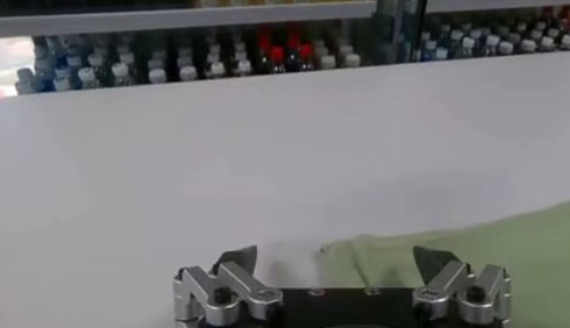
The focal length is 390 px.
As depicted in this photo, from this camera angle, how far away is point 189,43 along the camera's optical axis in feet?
3.586

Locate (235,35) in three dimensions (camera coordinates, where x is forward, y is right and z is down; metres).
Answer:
(1.091, -0.137, -0.362)

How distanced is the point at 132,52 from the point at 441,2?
81.0 cm

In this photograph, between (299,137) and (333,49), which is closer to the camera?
(299,137)

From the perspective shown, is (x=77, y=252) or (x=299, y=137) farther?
(x=299, y=137)

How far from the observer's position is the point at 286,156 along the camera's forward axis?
0.321 metres

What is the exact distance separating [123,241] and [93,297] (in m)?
0.040

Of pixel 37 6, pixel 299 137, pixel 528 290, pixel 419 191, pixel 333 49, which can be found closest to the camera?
pixel 528 290

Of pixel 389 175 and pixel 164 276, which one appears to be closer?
pixel 164 276

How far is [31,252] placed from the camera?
0.815 feet

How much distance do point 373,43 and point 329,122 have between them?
71.4 centimetres

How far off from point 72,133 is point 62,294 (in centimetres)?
17.4

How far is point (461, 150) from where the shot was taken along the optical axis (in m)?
0.322

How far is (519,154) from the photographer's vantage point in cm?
31.8

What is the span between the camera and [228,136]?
34.5 cm

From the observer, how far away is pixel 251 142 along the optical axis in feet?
1.104

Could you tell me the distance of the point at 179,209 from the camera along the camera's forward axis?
0.902 ft

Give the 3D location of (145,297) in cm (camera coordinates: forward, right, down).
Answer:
(22.1, -7.7, 7.5)

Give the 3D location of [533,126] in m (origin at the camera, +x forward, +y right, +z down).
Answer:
(0.351, 0.240, -0.036)

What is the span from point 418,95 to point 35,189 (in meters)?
0.353

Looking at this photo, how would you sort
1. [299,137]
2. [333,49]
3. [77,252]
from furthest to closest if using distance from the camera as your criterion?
[333,49], [299,137], [77,252]

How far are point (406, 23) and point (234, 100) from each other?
661 millimetres

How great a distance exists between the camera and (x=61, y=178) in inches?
11.96
